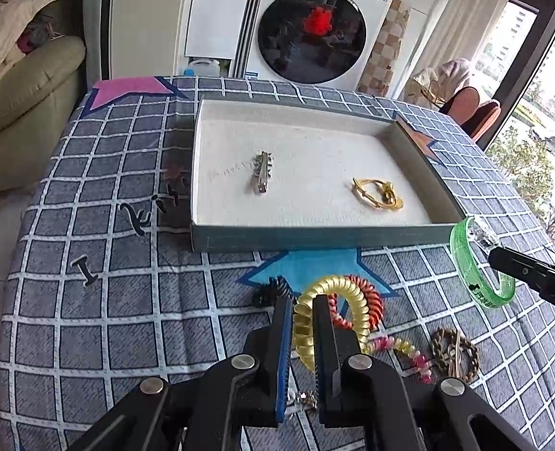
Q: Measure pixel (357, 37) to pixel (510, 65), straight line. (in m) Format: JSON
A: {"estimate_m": 0.738}
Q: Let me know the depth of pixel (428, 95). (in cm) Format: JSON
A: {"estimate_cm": 99.5}
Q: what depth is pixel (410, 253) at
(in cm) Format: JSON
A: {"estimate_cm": 28.6}
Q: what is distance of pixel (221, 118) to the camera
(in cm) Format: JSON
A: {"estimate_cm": 36.3}
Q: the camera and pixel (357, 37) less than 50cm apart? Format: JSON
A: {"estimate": false}
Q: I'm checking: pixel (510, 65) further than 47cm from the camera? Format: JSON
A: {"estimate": true}
